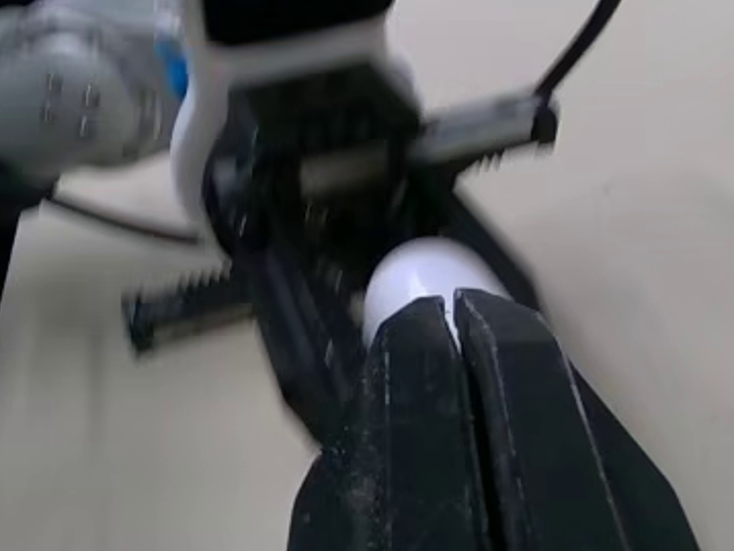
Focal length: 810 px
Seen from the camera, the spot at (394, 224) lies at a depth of 18.6 cm.
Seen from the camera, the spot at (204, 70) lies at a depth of 16.6 cm.
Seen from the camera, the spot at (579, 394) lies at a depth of 7.0 cm.
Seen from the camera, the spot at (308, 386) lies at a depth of 14.2 cm.
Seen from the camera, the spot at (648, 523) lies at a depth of 6.2 cm.
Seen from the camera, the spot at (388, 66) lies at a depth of 18.0 cm.
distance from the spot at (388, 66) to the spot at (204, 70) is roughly 4.2 cm
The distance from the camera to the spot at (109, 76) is 26.4 cm.
